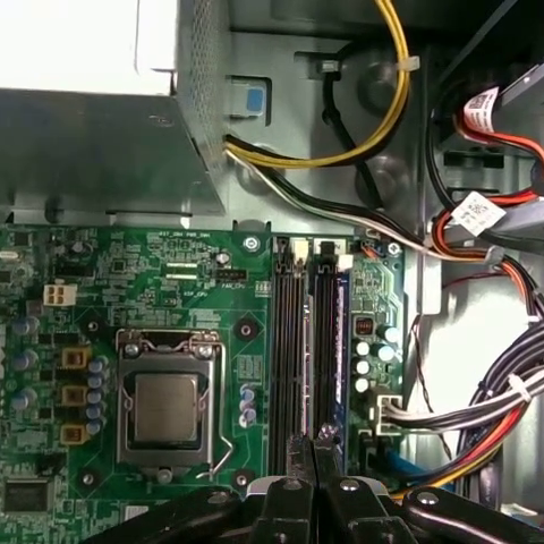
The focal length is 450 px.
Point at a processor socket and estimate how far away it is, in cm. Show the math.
Location: (167, 409)
Opposite edges: (165, 373), (165, 443)
Span in the image = 443 - 373 = 70 px
Real span ≈ 3.4 cm
Distance = focal length · real span / span in the image = 450 · 3.4 / 70 = 21.9 cm
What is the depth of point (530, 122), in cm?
19.0
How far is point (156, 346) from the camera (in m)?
0.220
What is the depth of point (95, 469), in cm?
21.9
